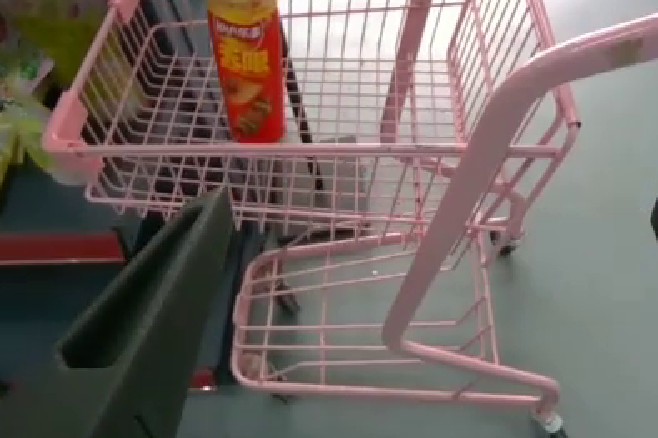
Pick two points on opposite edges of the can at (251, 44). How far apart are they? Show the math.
Actual span ≈ 6.6 cm
Endpoints: (214, 47), (280, 42)
Span in the image = √((280 − 214)² + (47 − 42)²) = 66 px
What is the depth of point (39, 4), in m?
0.681
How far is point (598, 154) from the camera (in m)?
1.409
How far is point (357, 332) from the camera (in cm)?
109.9
